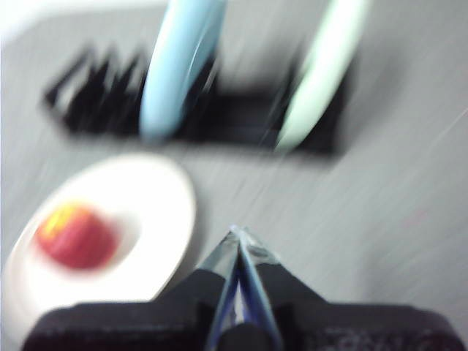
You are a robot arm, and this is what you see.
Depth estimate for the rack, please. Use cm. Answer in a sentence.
The depth of the rack is 46.7 cm.
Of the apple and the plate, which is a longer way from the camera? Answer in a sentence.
Of the pair the apple and the plate, the one farther out is the plate.
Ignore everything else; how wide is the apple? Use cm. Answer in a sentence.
The real-world width of the apple is close to 7.2 cm.
